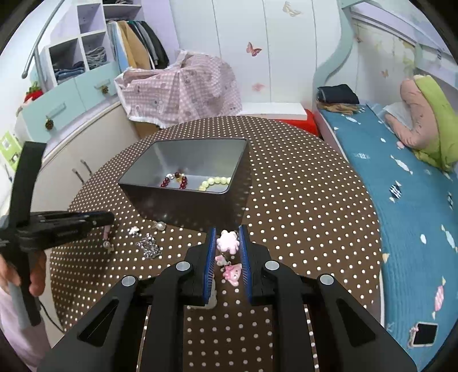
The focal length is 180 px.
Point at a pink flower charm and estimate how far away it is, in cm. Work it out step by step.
Position in the image: (227, 243)
Opposite edges: (225, 252), (231, 231)
Apparent span = sqrt((231 - 225)**2 + (252 - 231)**2) = 22 px
Actual span ~ 1.8 cm
Depth = focal length * actual span / apparent span = 180 * 1.8 / 22 = 14.7 cm
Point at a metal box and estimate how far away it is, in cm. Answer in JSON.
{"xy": [183, 197], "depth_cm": 16.4}
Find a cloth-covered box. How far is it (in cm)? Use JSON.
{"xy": [180, 88], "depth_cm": 75.2}
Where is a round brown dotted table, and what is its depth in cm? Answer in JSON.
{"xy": [300, 200], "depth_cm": 21.1}
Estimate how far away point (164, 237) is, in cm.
20.5
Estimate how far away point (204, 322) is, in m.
0.128
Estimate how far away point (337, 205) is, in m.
0.194
